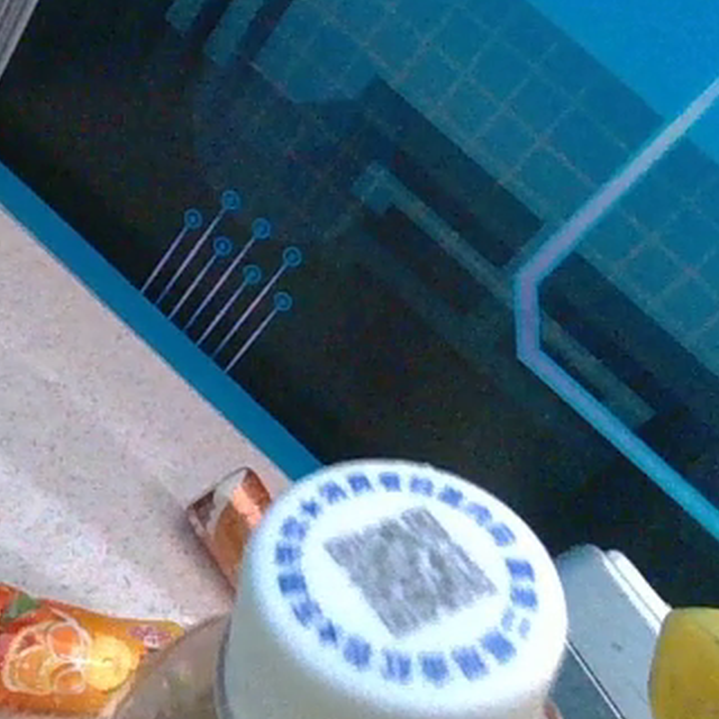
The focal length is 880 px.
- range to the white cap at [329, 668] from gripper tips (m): 0.025
